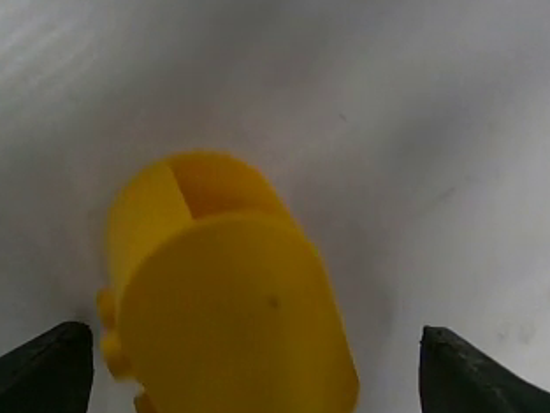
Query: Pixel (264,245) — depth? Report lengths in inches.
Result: 4.6 in.
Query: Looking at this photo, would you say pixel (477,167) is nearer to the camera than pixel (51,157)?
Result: Nope.
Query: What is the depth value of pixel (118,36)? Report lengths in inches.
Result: 5.0 in.
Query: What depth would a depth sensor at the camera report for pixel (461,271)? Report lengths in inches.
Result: 6.8 in.
